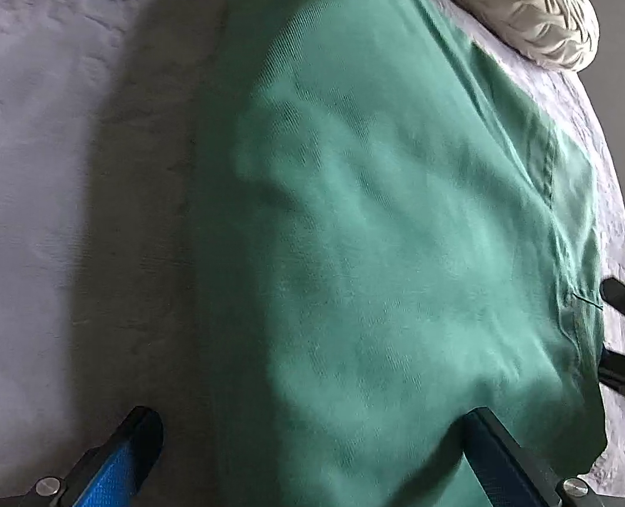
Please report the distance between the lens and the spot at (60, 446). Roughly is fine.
3in.
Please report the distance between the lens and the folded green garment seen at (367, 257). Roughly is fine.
4in.
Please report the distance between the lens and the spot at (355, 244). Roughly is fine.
4in.
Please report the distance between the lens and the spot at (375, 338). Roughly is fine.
4in.
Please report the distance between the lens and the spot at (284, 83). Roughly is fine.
4in.
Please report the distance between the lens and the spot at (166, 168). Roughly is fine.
5in.
